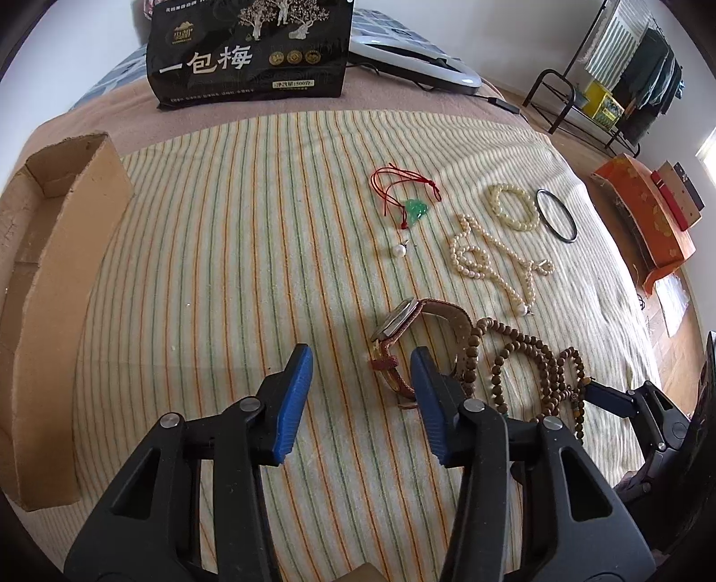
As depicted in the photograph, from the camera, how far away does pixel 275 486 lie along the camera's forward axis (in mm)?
106

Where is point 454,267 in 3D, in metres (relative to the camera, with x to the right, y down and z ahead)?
(0.066, -0.010, 0.182)

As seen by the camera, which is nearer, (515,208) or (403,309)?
(403,309)

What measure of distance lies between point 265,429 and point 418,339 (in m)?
0.107

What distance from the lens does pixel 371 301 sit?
0.526ft

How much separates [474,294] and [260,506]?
0.172 m

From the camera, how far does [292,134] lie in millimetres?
217

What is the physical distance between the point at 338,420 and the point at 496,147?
321 mm

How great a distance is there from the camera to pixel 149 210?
15.9cm

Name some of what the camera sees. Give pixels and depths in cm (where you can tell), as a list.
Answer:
- red-strapped watch (405,334)
- open cardboard box (54,278)
- striped cloth (224,269): 15.2 cm
- orange box (645,215)
- black snack bag (251,49)
- clothes rack (627,90)

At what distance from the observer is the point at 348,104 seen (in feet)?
0.877

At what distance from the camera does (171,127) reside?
0.209m

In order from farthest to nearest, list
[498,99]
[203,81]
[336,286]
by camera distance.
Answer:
[498,99] > [203,81] > [336,286]

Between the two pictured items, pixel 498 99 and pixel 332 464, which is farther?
pixel 498 99

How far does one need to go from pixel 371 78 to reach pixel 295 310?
0.351 meters

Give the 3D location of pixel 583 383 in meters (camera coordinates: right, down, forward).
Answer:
(0.181, 0.081, 0.156)

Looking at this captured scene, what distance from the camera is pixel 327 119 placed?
0.235m

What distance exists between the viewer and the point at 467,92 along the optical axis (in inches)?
13.27
